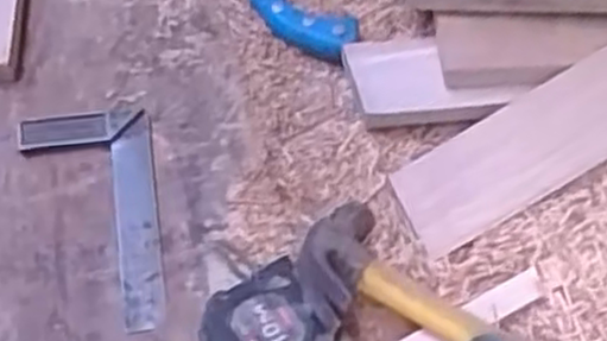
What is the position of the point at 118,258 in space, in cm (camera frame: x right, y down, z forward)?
(-13.1, 6.2, 63.1)

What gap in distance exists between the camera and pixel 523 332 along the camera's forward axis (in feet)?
2.04

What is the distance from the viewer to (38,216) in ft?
2.14

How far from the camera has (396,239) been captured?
655mm

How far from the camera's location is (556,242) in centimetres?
64.5

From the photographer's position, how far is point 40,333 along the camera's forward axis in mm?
602

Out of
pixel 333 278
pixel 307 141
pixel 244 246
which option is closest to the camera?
pixel 333 278

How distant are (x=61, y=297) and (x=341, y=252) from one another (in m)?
0.20

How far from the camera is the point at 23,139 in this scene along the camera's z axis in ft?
2.25

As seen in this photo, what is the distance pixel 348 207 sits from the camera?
0.67 metres

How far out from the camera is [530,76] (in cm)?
69.2

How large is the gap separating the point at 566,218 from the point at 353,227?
0.16 m

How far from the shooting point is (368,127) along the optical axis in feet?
2.35

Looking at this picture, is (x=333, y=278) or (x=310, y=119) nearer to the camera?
(x=333, y=278)

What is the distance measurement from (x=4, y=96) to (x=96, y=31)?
102 mm

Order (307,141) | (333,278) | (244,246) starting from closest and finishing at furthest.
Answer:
(333,278), (244,246), (307,141)

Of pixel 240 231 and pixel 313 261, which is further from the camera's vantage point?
pixel 240 231

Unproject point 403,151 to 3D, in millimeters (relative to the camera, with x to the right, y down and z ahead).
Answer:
(80, -15, 715)

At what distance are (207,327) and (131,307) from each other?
7.2cm

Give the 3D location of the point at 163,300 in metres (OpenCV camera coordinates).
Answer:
(-0.097, 0.090, 0.619)

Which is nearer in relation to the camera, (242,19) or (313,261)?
(313,261)

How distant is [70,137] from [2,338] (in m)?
0.17

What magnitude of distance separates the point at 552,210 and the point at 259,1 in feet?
1.00
